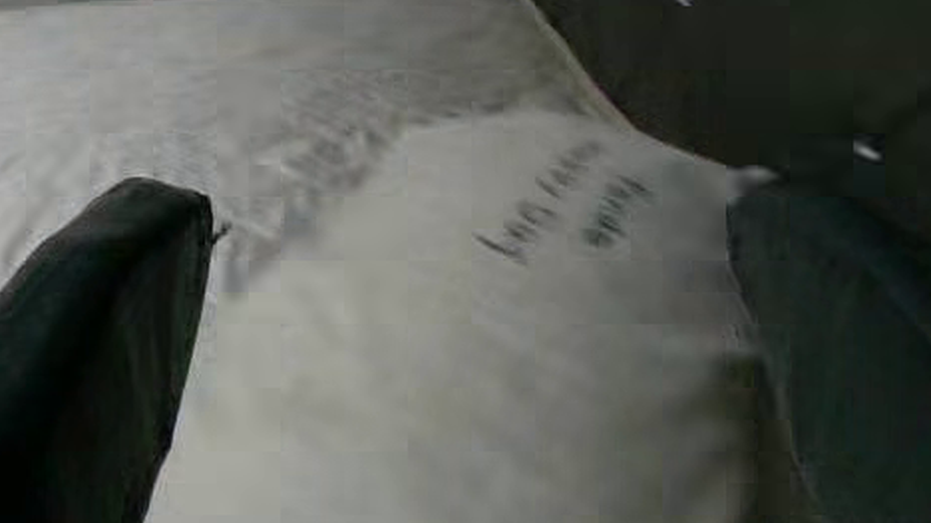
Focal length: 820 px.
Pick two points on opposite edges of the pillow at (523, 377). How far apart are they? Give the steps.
Real size ~ 28.9 cm
Edges: (201, 377), (752, 377)
Apparent size = 752 - 201 = 551 px
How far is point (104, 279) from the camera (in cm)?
7.3
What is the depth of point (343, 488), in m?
0.329
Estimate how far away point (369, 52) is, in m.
1.110
